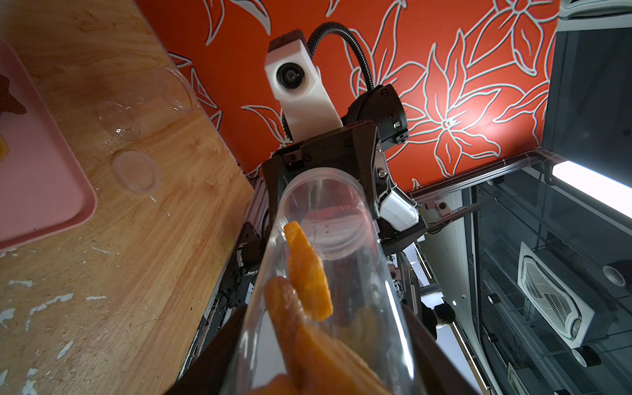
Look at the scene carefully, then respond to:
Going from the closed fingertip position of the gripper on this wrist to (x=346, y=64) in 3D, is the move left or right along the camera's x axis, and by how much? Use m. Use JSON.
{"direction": "right", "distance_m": 0.074}

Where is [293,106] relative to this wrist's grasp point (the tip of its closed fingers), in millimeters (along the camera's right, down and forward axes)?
(-25, -125, 114)

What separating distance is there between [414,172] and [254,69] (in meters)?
0.60

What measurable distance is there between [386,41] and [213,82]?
1.601 ft

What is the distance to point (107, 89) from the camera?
34.8 centimetres

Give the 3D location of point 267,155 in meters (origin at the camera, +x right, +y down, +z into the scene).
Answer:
(-0.176, -0.112, 0.744)

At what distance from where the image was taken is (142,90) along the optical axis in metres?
0.41

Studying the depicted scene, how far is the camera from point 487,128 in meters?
0.71

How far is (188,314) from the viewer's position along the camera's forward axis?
1.157ft

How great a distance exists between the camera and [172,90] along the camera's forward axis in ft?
1.62

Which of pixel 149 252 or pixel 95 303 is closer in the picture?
pixel 95 303

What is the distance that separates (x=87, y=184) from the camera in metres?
0.27

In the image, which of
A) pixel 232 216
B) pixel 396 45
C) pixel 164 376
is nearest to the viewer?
pixel 164 376

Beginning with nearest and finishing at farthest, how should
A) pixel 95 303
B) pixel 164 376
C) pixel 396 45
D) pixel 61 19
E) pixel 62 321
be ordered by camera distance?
pixel 62 321 < pixel 95 303 < pixel 164 376 < pixel 61 19 < pixel 396 45

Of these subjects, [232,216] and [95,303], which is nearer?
[95,303]

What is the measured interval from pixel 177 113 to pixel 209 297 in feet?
1.21

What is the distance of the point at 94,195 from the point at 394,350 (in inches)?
14.18

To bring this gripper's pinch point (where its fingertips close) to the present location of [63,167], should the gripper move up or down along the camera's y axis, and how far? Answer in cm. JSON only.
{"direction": "up", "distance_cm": 7.6}

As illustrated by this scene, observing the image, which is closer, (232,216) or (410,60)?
(232,216)

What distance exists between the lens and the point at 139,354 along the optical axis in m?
0.27

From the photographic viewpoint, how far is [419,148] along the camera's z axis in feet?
2.42

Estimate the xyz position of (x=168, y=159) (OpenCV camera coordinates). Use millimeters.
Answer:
(-286, -57, 418)

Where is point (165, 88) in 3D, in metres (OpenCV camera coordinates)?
(-0.330, -0.206, 0.473)

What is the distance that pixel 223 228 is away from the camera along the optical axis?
1.641 feet

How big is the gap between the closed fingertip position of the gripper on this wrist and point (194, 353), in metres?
0.36

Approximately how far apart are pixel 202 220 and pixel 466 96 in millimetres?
771

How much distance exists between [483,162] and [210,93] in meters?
0.91
